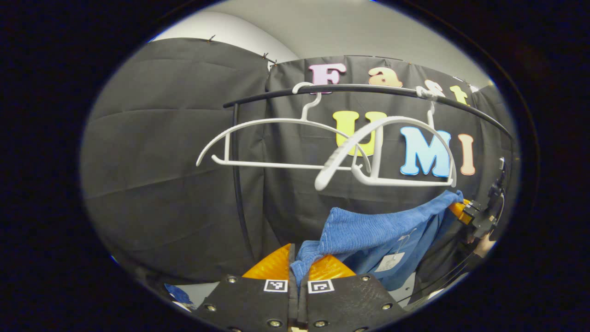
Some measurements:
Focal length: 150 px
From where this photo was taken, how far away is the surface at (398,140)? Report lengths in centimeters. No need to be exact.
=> The depth is 74 centimeters.
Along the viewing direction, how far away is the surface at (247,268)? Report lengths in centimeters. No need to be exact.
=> The surface at (247,268) sits about 92 centimeters away.
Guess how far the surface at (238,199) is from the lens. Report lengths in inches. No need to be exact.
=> 19 inches from the camera.
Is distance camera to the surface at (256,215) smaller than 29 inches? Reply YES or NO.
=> NO
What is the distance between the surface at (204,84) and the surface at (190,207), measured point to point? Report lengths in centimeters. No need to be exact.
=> approx 86 centimeters
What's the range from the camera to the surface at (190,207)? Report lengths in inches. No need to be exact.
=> Estimated at 25 inches.
